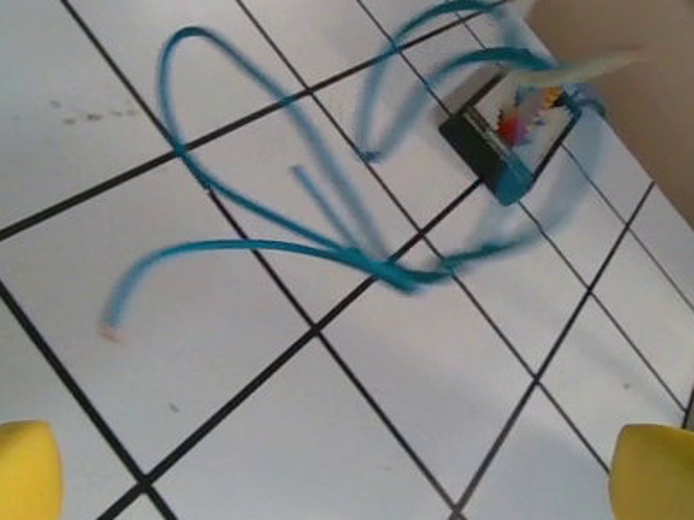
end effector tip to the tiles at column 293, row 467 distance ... 182 mm
